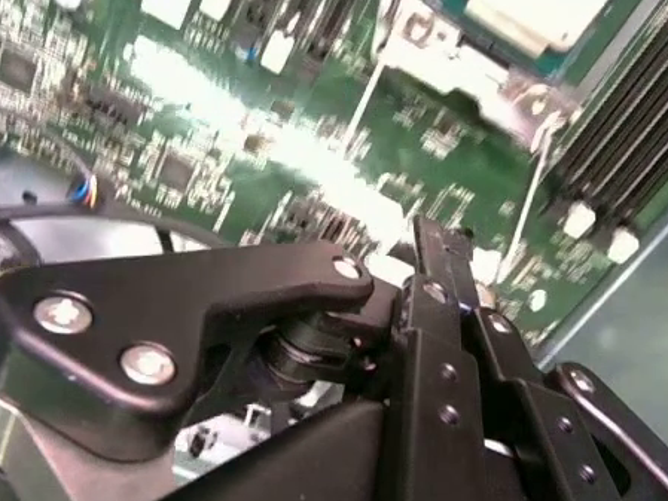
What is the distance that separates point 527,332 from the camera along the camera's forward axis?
242mm

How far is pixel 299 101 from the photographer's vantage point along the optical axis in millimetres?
204

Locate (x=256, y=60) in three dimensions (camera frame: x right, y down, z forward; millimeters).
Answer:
(-25, -62, 198)

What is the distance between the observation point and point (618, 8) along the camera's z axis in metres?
0.18

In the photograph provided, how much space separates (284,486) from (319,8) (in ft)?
0.52

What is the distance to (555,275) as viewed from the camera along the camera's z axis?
22.8 centimetres

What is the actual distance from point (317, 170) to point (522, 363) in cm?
12.2

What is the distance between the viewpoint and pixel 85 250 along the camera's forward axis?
0.26 meters

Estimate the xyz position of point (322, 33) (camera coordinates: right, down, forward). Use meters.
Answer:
(-0.003, -0.068, 0.190)

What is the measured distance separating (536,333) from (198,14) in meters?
0.17

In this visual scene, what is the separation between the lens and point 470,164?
20.9 centimetres

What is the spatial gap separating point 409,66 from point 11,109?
0.14 m

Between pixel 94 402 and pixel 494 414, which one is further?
pixel 494 414

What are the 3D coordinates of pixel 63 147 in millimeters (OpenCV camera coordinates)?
(-95, -36, 219)

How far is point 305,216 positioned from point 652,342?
13.1 cm

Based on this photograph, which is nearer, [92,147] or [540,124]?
[540,124]

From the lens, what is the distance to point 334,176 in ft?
0.71

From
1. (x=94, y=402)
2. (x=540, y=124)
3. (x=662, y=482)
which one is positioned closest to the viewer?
(x=94, y=402)

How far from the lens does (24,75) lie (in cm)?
20.8

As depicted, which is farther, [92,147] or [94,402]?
[92,147]

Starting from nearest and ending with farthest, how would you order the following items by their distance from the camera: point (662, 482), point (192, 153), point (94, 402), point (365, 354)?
point (94, 402)
point (662, 482)
point (365, 354)
point (192, 153)

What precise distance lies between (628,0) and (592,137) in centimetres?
4.3

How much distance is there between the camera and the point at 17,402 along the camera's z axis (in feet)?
0.23
